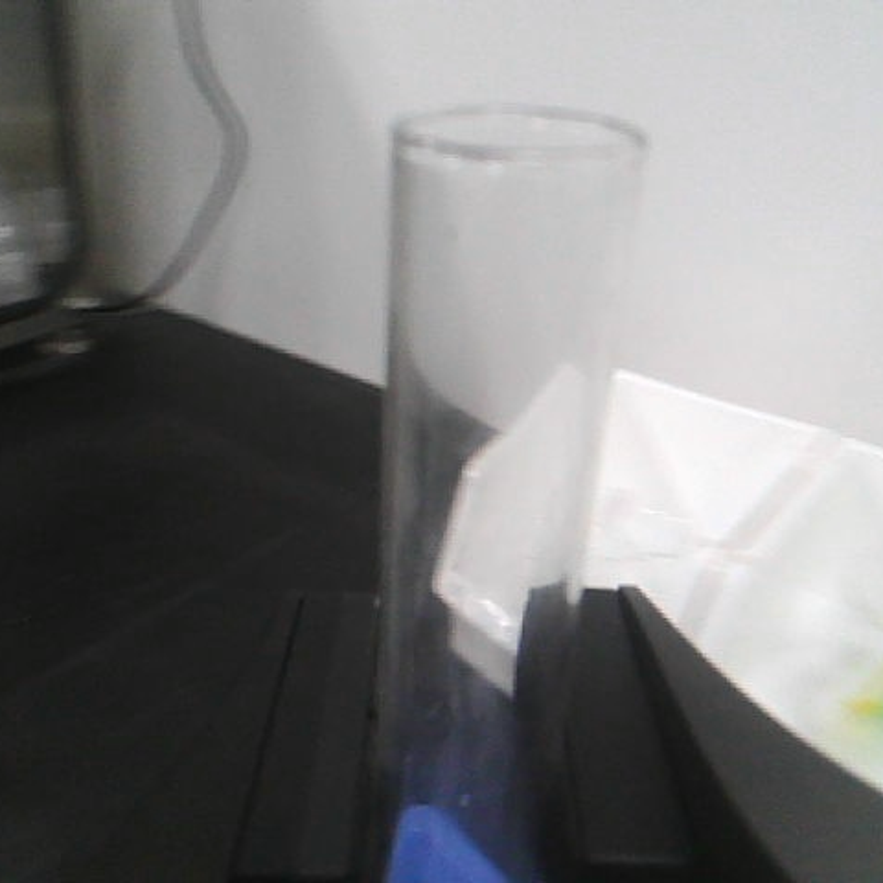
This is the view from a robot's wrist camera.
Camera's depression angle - 27 degrees
